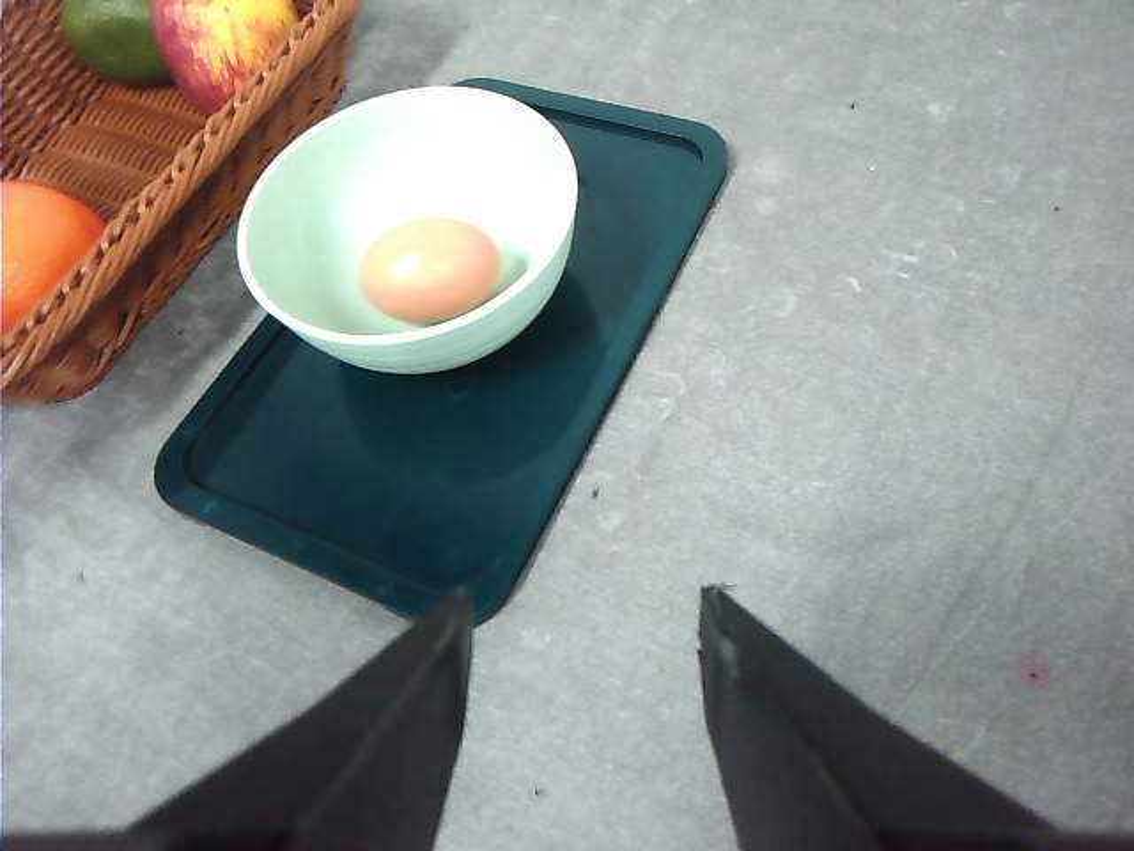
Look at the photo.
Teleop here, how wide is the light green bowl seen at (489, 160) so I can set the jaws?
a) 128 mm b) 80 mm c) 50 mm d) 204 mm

a)

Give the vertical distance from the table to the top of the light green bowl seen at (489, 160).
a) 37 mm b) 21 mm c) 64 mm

c)

